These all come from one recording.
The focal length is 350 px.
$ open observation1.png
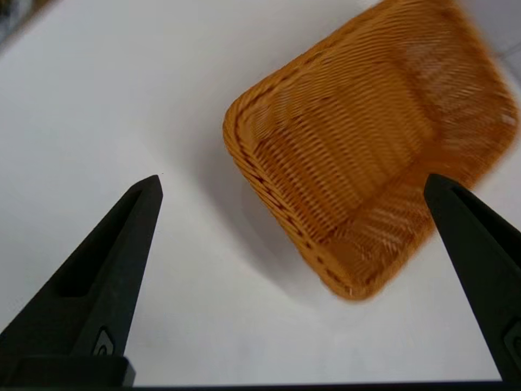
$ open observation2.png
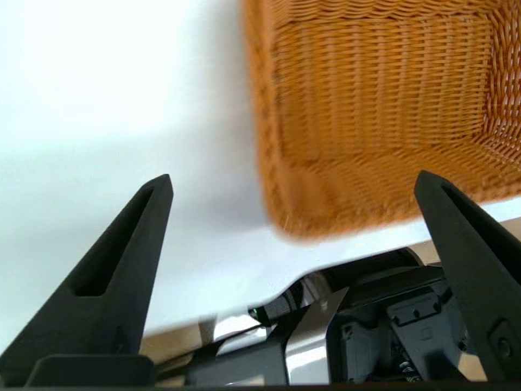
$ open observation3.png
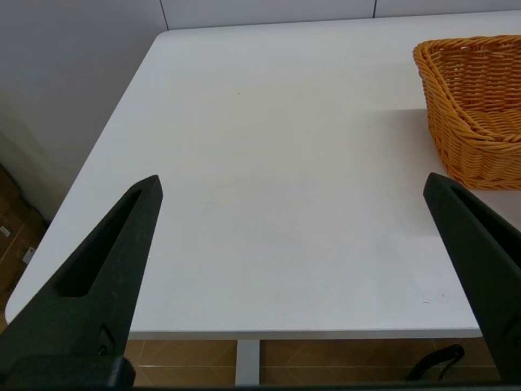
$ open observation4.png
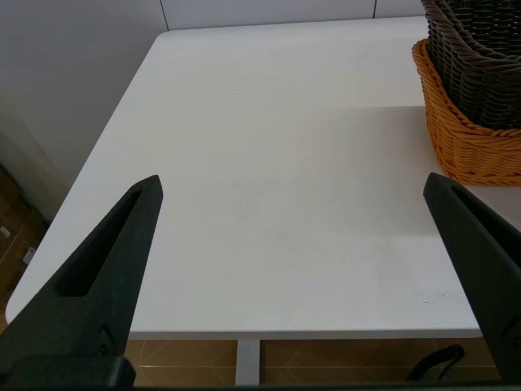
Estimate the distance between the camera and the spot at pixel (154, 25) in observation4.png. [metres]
0.694 m.
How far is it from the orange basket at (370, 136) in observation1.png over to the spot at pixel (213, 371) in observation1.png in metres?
approx 0.300 m
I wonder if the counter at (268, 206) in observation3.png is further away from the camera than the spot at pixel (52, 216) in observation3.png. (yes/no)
no
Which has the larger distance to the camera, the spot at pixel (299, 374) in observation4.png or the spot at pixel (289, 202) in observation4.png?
I'd go with the spot at pixel (299, 374) in observation4.png.
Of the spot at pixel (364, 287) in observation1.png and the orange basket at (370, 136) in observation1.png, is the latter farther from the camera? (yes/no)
yes
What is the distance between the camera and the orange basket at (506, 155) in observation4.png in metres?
0.310 m.
